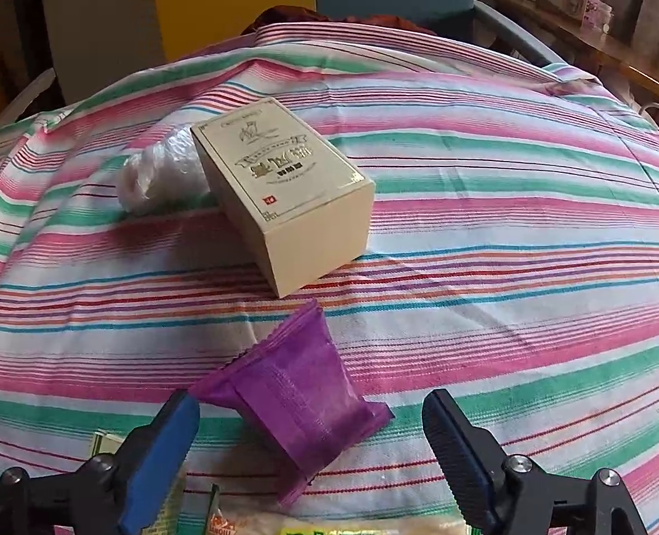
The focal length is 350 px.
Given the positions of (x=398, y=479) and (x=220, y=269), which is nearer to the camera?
(x=398, y=479)

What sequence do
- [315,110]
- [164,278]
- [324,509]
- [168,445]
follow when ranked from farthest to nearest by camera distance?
[315,110]
[164,278]
[324,509]
[168,445]

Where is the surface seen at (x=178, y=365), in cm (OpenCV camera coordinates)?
(-6.8, 4.4, 14.0)

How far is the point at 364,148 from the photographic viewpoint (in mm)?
221

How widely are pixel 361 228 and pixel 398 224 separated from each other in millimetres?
37

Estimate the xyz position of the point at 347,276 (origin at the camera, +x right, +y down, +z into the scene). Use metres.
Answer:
(0.009, 0.004, 0.168)

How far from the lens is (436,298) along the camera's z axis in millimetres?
160

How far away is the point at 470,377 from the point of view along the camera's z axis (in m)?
0.14

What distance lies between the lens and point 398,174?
207 millimetres

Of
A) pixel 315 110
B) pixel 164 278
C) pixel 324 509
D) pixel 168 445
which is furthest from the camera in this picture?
pixel 315 110

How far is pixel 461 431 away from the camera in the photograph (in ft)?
0.26

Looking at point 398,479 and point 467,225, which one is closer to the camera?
point 398,479

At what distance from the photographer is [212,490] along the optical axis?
109 mm

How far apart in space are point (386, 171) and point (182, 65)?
23.6 cm

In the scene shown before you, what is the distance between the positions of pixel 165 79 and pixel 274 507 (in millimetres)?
351

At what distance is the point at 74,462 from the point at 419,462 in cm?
15.7

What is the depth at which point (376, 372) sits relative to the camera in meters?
0.14

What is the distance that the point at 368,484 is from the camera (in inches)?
4.50

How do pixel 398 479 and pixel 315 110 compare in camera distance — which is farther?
pixel 315 110

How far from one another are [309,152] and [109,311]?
130 mm

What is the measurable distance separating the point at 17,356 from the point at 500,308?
27.3 centimetres

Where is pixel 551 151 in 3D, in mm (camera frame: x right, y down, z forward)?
(180, -97, 226)

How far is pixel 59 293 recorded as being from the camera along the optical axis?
0.16 m
